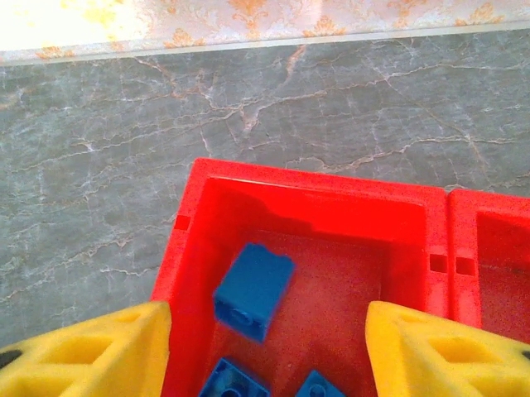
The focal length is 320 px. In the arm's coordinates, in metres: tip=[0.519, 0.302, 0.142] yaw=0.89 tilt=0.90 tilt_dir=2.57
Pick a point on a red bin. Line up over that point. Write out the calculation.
Red bin: at (315, 188)
Going straight down, the gripper lands at: (295, 332)
Gap right in the picture ~ 0.016 m
Gap up in the picture ~ 0.059 m
Picture right, in the arm's axes = (cos(yaw), sin(yaw)) = (cos(0.89), sin(0.89)) = (0.629, 0.777)
Picture up, in the arm's axes = (-sin(yaw), cos(yaw)) = (-0.777, 0.629)
Move = gap right * picture right + gap up * picture up = 0.016 * (0.629, 0.777) + 0.059 * (-0.777, 0.629) = (-0.036, 0.050) m
New position = tip + move = (0.519, 0.302) + (-0.036, 0.050) = (0.483, 0.352) m
Distance to move = sqrt((-0.036)**2 + 0.050**2) = 0.062 m
Lined up to begin with (within 0.02 m)? 0.062 >= 0.02, so no
